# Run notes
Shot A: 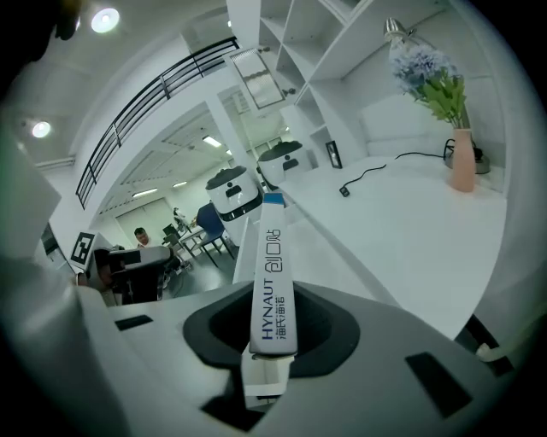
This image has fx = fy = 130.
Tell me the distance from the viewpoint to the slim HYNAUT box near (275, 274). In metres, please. approximately 0.09 meters
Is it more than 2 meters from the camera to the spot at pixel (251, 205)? no
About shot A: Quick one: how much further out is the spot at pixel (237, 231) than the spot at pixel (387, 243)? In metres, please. approximately 1.25 meters
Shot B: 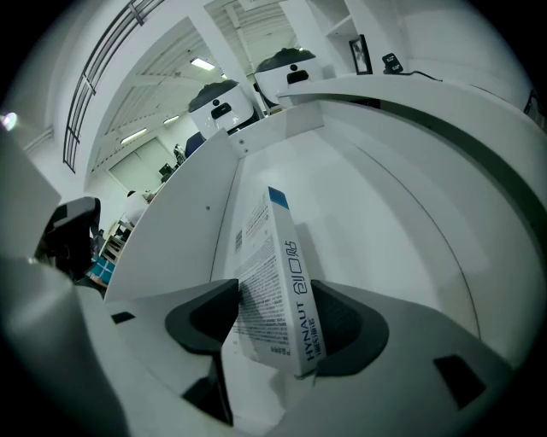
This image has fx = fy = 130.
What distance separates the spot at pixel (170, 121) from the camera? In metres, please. approximately 3.76 meters
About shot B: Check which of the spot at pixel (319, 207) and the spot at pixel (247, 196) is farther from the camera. the spot at pixel (247, 196)
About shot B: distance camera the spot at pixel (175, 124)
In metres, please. approximately 3.92 meters
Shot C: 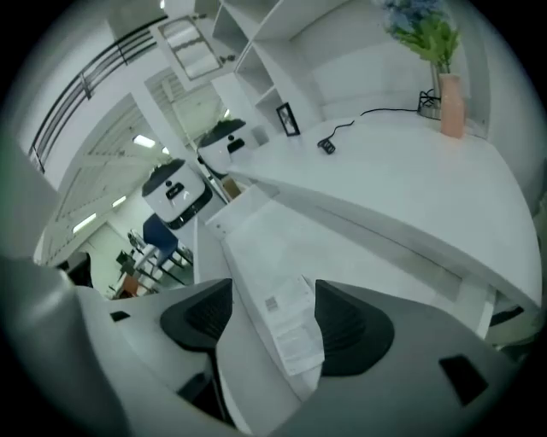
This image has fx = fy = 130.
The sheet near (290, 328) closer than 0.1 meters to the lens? no
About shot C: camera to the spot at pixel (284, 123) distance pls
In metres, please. approximately 0.55 meters
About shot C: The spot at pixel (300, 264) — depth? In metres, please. approximately 0.24 meters
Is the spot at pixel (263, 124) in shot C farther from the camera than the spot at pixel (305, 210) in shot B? yes
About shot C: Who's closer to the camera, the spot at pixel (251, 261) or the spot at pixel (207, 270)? the spot at pixel (207, 270)
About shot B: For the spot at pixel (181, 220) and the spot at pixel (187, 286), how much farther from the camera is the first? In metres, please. approximately 0.02 meters
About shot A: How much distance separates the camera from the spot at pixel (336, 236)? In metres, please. approximately 0.22 meters
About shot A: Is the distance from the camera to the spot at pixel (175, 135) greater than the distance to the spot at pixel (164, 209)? no
